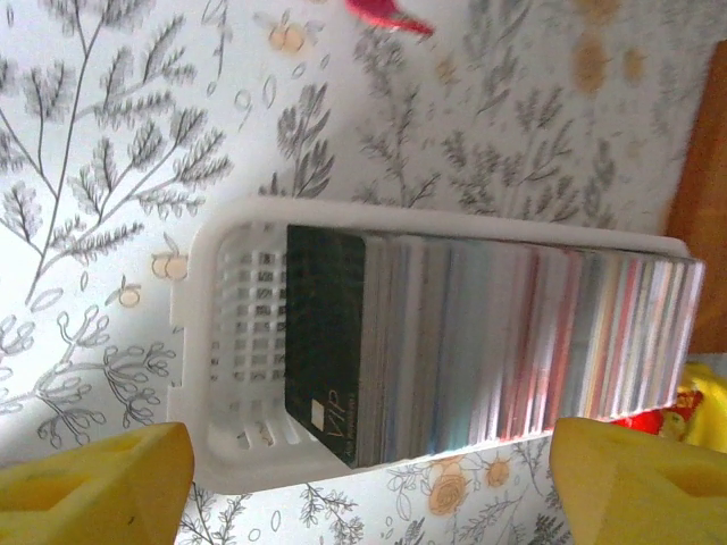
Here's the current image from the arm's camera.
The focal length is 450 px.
Query: What's the 3D distance the white tray at (222, 342) to the credit cards at (489, 342) (meters)? Just the number.
Result: 0.108
Query: If I'm looking through this camera, how far away is the spot at (640, 123) (meters)? Just the number.
Result: 0.273
Query: Can you measure the spot at (309, 123) to the spot at (640, 123) (meters)? Just the number.
Result: 0.216
Query: Looking at this photo, what's the depth of the credit cards at (489, 342) (meters)? Just the number.
Result: 0.174
Query: Depth to the white tray at (222, 342), please. Give it in meters. Just the number.
Result: 0.183
Query: The spot at (309, 123) is less than 0.3 m from camera, true? Answer yes or no.
Result: yes
Query: Could you work out the distance between the spot at (331, 259) and the spot at (150, 175) (meters)? Just the number.
Result: 0.073
Query: Which of the spot at (236, 211) or the spot at (153, 151) is the shorter distance from the camera?
Result: spot at (236, 211)
